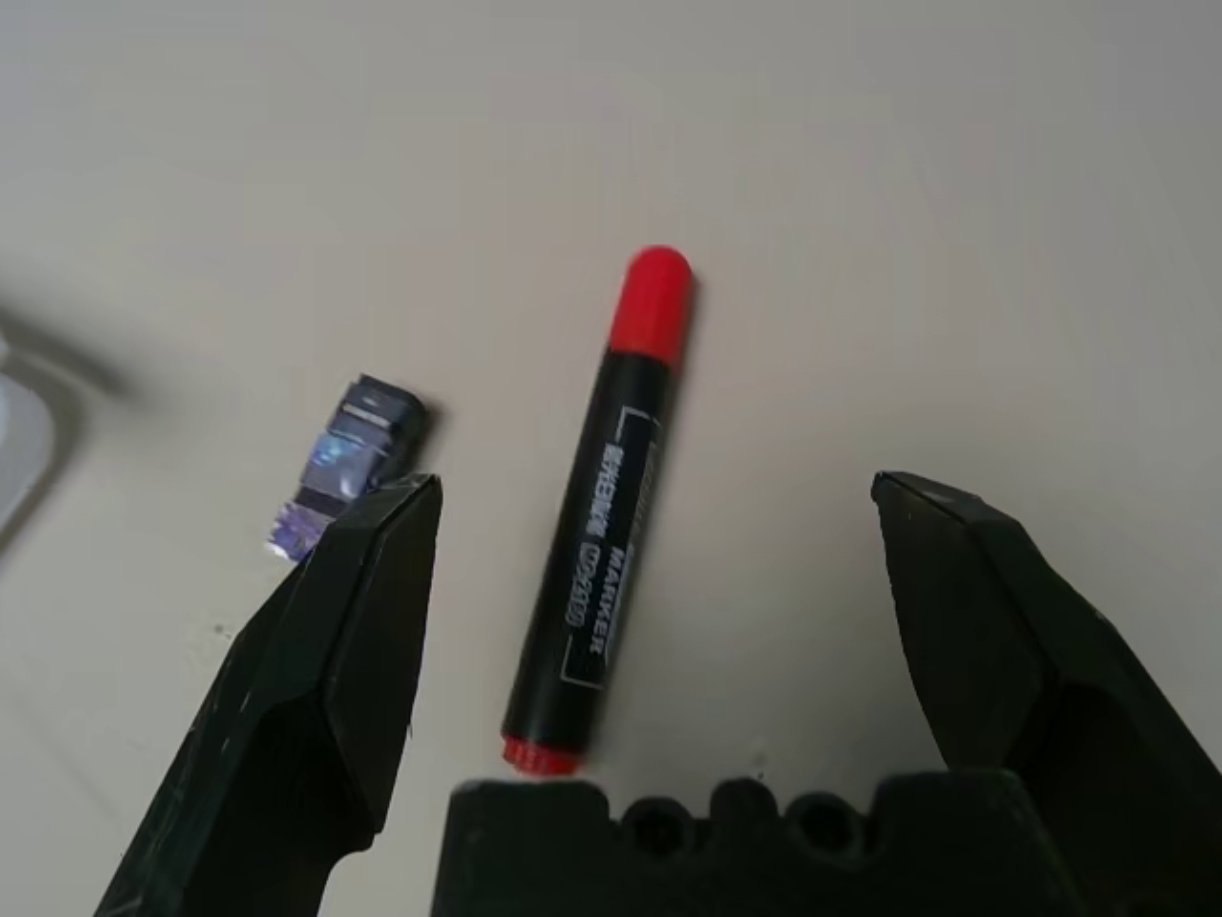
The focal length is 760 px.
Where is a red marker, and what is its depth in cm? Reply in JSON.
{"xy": [592, 562], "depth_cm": 16.3}
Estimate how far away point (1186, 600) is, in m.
0.16
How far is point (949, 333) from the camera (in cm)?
18.1
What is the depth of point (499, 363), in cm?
18.8
